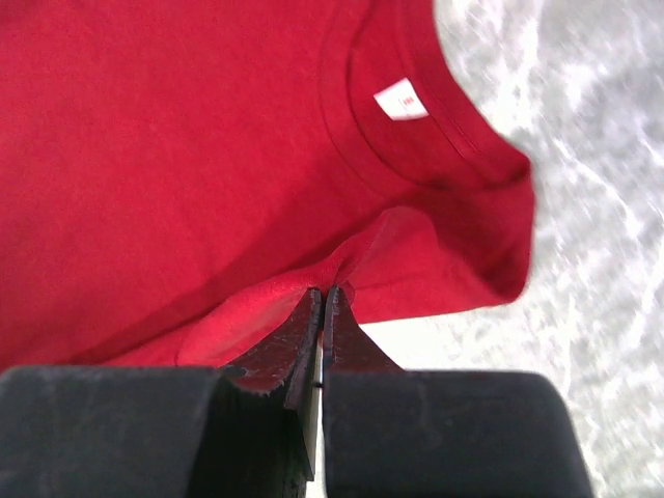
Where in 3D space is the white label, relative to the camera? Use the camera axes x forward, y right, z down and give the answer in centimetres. (27.7, 4.0, -9.8)
